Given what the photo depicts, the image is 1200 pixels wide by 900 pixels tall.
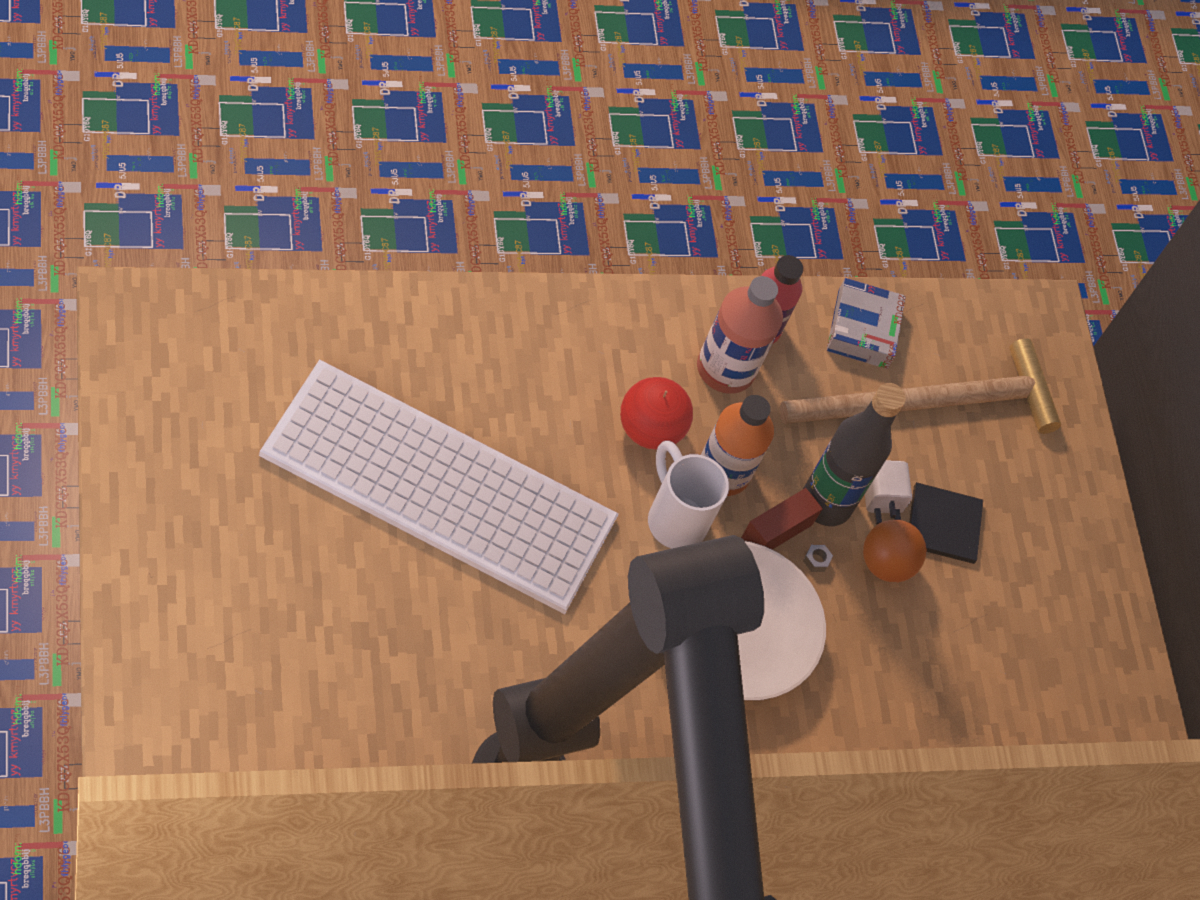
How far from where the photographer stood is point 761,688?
8.050ft

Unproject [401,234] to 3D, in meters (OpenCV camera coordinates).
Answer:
(-0.286, -0.310, 3.446)

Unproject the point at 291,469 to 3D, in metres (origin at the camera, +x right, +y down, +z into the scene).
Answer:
(-0.320, 0.020, 2.478)

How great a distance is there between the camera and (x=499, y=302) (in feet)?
8.657

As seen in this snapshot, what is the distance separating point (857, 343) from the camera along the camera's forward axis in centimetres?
267.3

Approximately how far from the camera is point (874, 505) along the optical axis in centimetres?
258.7

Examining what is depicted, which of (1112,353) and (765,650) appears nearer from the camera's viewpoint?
(765,650)

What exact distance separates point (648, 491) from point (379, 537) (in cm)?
29.7

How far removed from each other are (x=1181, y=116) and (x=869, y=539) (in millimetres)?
1603

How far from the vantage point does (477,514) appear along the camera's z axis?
2.486 metres

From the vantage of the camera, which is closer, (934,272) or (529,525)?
(529,525)

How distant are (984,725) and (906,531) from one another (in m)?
0.218

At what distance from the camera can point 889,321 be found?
106.15 inches

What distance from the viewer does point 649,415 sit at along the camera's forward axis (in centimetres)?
252.9

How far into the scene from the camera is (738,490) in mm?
2572

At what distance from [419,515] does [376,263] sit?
1.006 m

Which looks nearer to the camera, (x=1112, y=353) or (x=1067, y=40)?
(x=1112, y=353)
